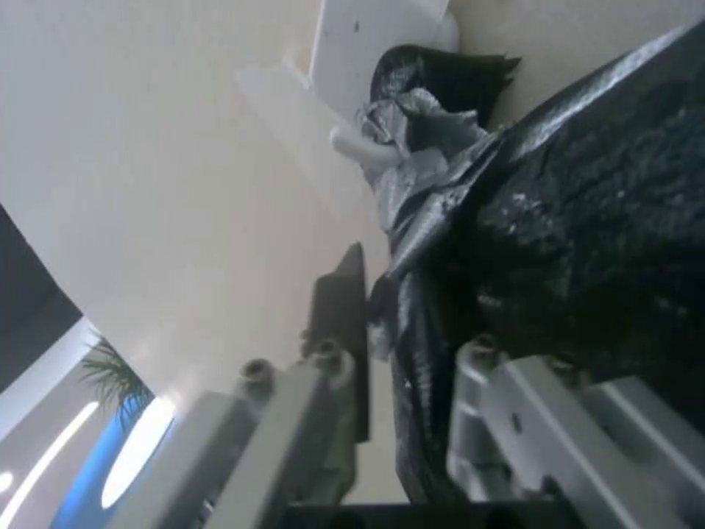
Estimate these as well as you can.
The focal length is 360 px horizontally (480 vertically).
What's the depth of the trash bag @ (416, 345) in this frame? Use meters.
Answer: 0.107
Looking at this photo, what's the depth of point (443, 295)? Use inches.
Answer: 4.1
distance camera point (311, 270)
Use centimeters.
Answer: 23.8
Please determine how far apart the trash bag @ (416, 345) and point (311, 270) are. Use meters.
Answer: 0.140
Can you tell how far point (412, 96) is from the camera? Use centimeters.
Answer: 11.7
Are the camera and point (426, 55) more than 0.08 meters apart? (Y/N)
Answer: Y
